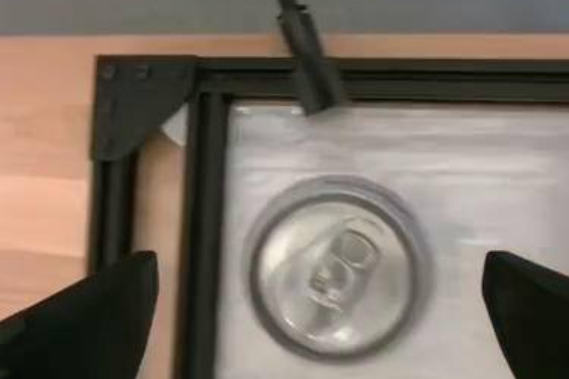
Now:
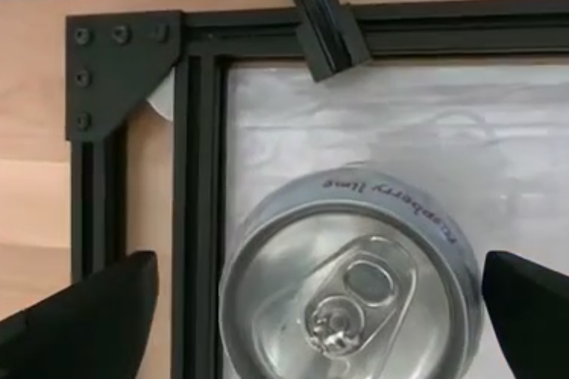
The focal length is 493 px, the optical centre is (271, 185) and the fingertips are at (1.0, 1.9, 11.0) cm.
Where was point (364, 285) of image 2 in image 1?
[352, 253]
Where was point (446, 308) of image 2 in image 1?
[409, 273]
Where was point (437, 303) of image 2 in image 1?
[404, 266]
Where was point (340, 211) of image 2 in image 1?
[334, 205]
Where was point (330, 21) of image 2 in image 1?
[318, 70]
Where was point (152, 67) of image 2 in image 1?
[167, 100]
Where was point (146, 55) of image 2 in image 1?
[163, 90]
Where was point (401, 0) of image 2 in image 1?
[375, 56]
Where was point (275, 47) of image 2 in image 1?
[272, 88]
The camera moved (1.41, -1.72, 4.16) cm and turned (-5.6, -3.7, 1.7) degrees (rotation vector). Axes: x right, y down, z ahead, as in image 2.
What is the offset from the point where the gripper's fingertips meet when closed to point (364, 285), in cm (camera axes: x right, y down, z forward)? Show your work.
Same point in image 1: (352, 253)
Lens distortion: small
Without the rotation = (352, 253) rotated by (5.6, 3.7, -1.7) degrees = (386, 202)
Shift in y = 202 - 285 = -83 px
Pixels from centre = 202 - 185 = 17 px
Depth = (focal length × move down - pixels from centre × move ahead) / shift = (493 × (-1.72) - 17 × 4.16) / (-83) = (-847.96 - 70.72) / (-83) = -918.68 / (-83) = 11.1 cm
Right of the camera = (x - centre x) × depth / focal length = (364 - 271) × 11.1 / 493 = 2.1 cm
Down from the camera = (y - centre y) × depth / focal length = (285 - 185) × 11.1 / 493 = 2.3 cm
Offset = (right, down, depth) - fingertips = (2.1, 2.3, 11.1) - (1.0, 1.9, 11.0) = (1.1, 0.4, 0.1) cm
Between the fingers? yes
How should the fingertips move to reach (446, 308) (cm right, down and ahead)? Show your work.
Same point in image 1: (409, 273)
Lens distortion: small
Without the rotation = (409, 273) rotated by (5.6, 3.7, -1.7) degrees = (444, 221)
Shift in y = 221 - 308 = -87 px
Pixels from centre = 221 - 185 = 36 px
Depth = (focal length × move down - pixels from centre × move ahead) / shift = (493 × (-1.72) - 36 × 4.16) / (-87) = (-847.96 - 149.76) / (-87) = -997.72 / (-87) = 11.5 cm
Right of the camera = (x - centre x) × depth / focal length = (446 - 271) × 11.5 / 493 = 4.1 cm
Down from the camera = (y - centre y) × depth / focal length = (308 - 185) × 11.5 / 493 = 2.9 cm
Offset = (right, down, depth) - fingertips = (4.1, 2.9, 11.5) - (1.0, 1.9, 11.0) = (3.1, 1.0, 0.5) cm
Between the fingers? maybe
